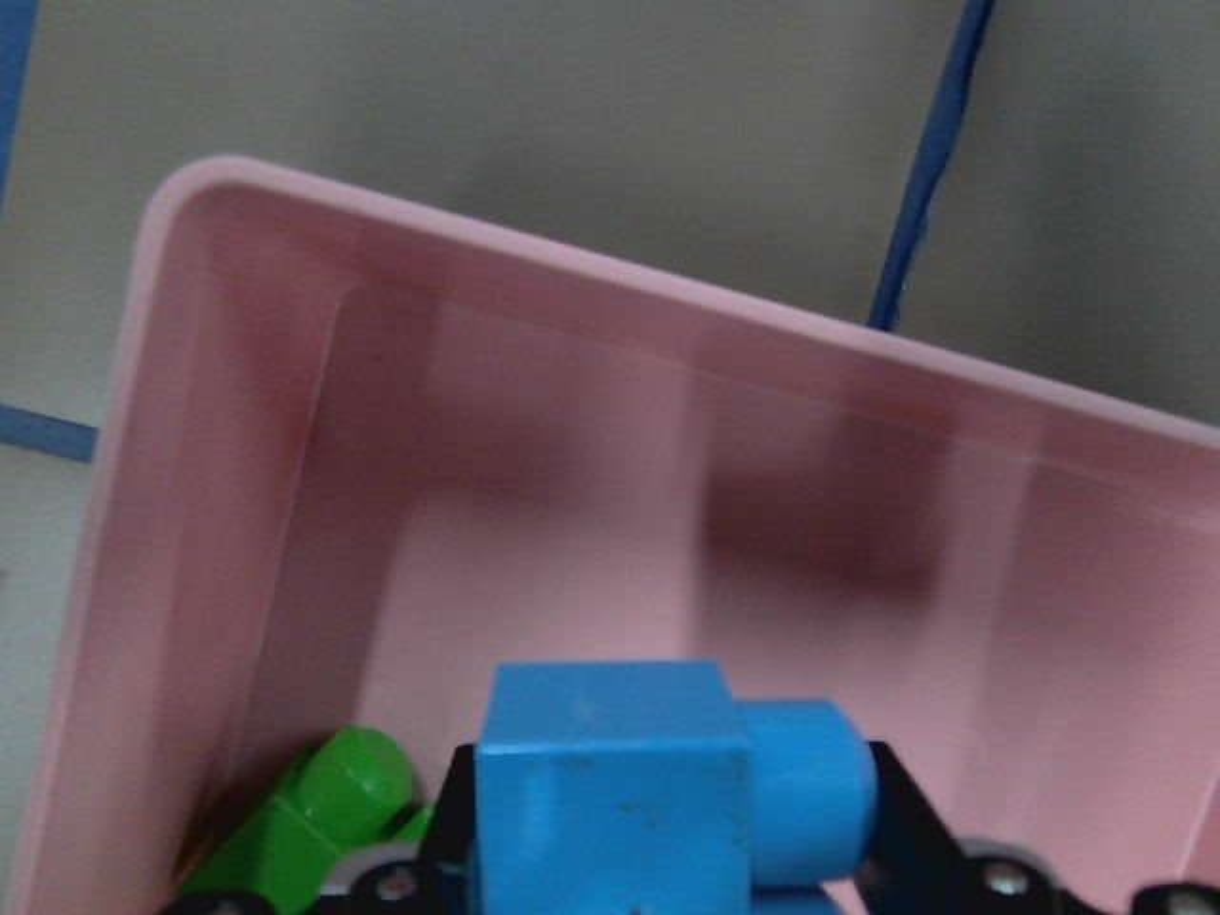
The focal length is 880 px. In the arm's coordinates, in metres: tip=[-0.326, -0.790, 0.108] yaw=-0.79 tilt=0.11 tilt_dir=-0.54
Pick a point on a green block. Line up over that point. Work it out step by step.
Green block: at (336, 801)
Going straight down, the gripper lands at: (623, 627)
Error right in the picture ≈ -0.079 m
Error up in the picture ≈ -0.036 m
Picture right, in the arm's axes = (cos(yaw), sin(yaw)) = (cos(-0.79), sin(-0.79)) = (0.704, -0.710)
Picture up, in the arm's axes = (-sin(yaw), cos(yaw)) = (0.710, 0.704)
Move = error right × picture right + error up × picture up = -0.079 × (0.704, -0.710) + (-0.036) × (0.710, 0.704) = (-0.081, 0.031) m
Goal = tip + move = (-0.326, -0.790) + (-0.081, 0.031) = (-0.407, -0.759) m
Distance to move = √((-0.081)² + 0.031²) = 0.087 m
Lined up before moving (within 0.02 m)? 0.087 ≥ 0.02, so no
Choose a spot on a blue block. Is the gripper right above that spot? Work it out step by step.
Blue block: at (612, 767)
Going straight down, the gripper lands at: (623, 627)
Error right in the picture ≈ -0.016 m
Error up in the picture ≈ 0.022 m, ignoring height (the point only appears below the landing spot because of the viewpoint)
Picture right, in the arm's axes = (cos(yaw), sin(yaw)) = (cos(-0.79), sin(-0.79)) = (0.704, -0.710)
Picture up, in the arm's axes = (-sin(yaw), cos(yaw)) = (0.710, 0.704)
Move = error right × picture right + error up × picture up = -0.016 × (0.704, -0.710) + 0.022 × (0.710, 0.704) = (0.004, 0.027) m
Goal = tip + move = (-0.326, -0.790) + (0.004, 0.027) = (-0.322, -0.763) m
Distance to move = √(0.004² + 0.027²) = 0.027 m
Lined up (within 0.02 m)? 0.027 ≥ 0.02, so no
